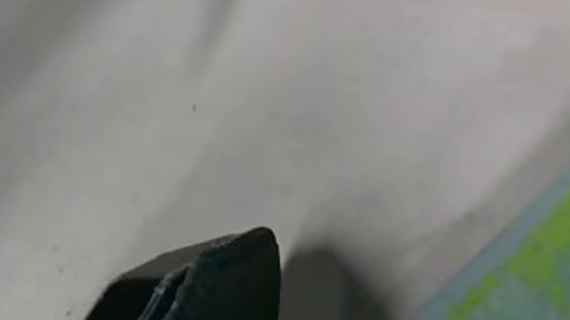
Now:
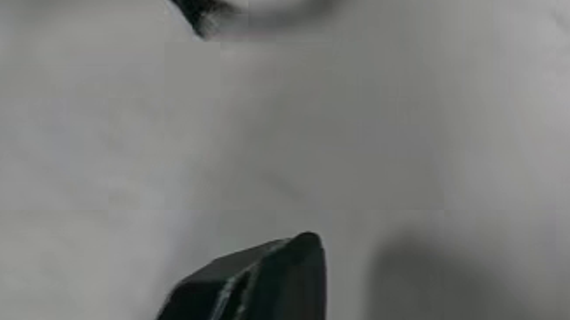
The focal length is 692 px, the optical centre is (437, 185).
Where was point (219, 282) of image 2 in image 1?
on the gripper
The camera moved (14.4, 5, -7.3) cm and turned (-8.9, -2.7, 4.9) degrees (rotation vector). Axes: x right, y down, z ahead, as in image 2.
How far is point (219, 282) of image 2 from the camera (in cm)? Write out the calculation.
Same point in image 1: it moves with the camera, so can't triangulate
Estimated depth ≈ 7.3 cm
